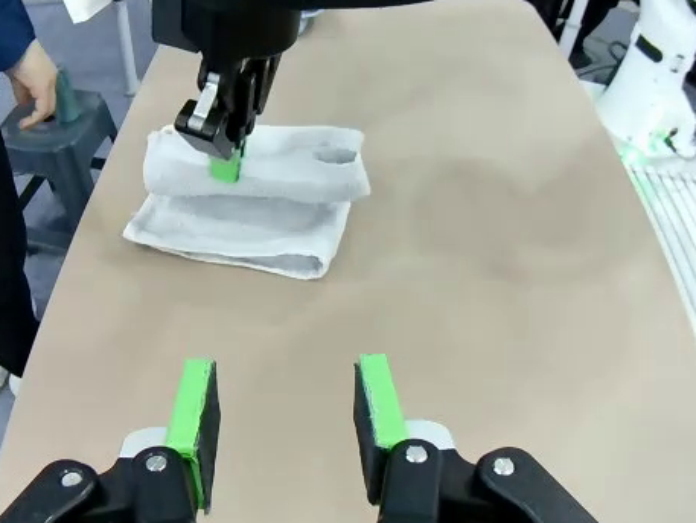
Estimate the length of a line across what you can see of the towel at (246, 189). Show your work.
True size: about 19.1 cm
Edge pixels: (144, 171), (349, 209)
Size in the image = sqrt((349 - 144)^2 + (209 - 171)^2) = 208 px
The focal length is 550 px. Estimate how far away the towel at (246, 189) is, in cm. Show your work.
Distance = focal length * true size / size in the image = 550 * 19.1 / 208 = 50.5 cm
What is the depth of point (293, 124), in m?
0.600
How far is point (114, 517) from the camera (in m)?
0.093
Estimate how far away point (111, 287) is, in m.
0.453
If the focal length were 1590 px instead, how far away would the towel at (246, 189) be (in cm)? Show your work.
Distance = focal length * true size / size in the image = 1590 * 19.1 / 208 = 146.0 cm
